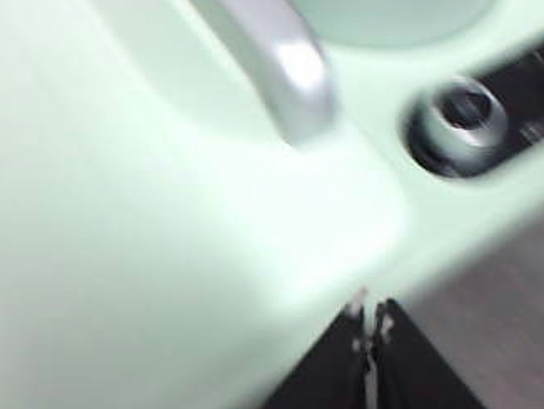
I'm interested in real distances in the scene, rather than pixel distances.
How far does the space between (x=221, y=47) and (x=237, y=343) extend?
125mm

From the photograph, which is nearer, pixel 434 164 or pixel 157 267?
pixel 157 267

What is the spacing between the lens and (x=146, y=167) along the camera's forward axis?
0.933ft

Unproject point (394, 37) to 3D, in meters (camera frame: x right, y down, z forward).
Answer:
(0.057, -0.079, 0.348)

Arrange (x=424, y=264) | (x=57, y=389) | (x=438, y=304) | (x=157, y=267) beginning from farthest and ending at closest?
(x=438, y=304) → (x=424, y=264) → (x=157, y=267) → (x=57, y=389)

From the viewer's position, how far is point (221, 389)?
0.26m

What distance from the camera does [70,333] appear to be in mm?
253

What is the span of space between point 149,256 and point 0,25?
0.12m

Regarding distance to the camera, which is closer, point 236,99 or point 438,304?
point 236,99

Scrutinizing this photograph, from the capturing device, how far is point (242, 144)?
29.0cm

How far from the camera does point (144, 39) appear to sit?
0.32 meters

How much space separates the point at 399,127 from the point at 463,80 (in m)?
0.04

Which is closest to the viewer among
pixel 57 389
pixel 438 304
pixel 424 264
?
pixel 57 389

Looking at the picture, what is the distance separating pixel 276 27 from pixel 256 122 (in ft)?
0.14

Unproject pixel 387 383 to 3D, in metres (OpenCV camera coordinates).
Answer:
(0.015, 0.023, 0.099)

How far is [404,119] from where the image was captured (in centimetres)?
33.6

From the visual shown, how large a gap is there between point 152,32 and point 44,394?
149 millimetres

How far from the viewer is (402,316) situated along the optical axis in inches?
4.35

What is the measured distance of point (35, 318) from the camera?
255mm

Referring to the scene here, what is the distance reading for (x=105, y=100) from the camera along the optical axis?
300 mm

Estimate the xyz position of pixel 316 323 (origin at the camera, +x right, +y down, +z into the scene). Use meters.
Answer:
(0.016, 0.042, 0.271)

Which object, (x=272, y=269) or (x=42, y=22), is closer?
(x=272, y=269)

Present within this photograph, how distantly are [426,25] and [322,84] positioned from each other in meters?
0.10
